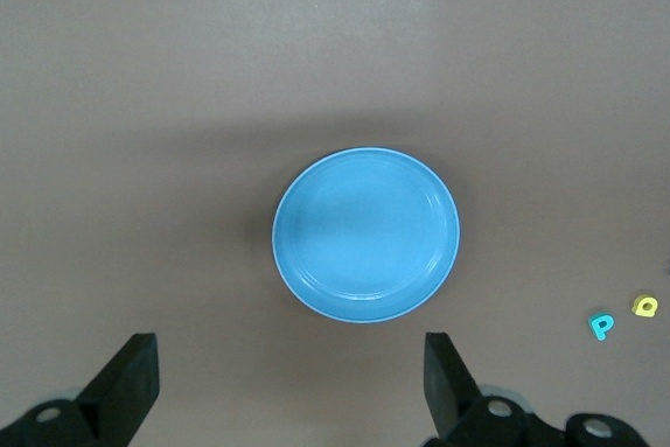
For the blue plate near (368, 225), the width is 19.5 cm.
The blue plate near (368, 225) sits 49.2 cm from the camera.
